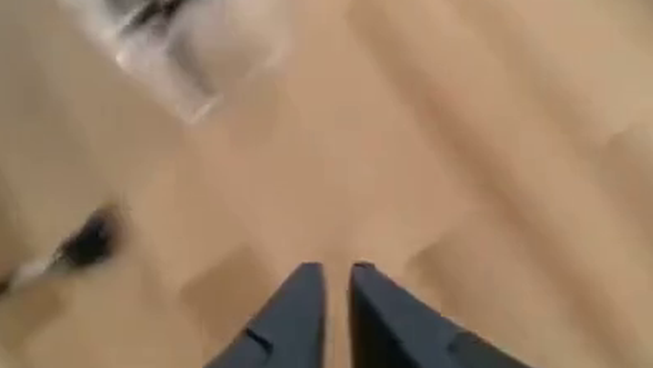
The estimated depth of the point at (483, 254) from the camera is 0.235 m.
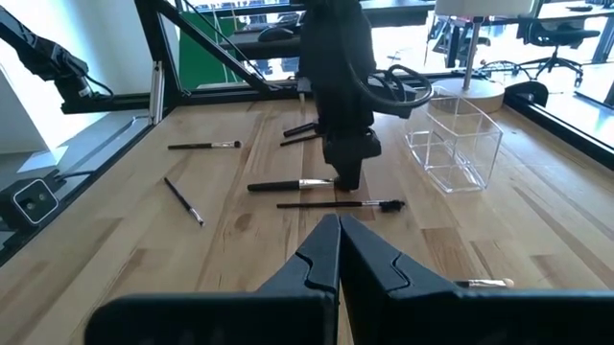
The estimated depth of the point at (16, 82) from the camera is 2.277 m.
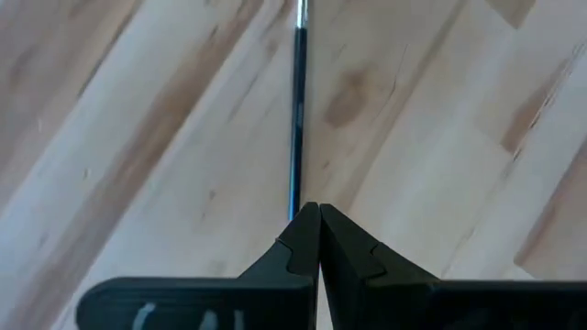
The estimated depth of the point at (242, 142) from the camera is 0.151 m.
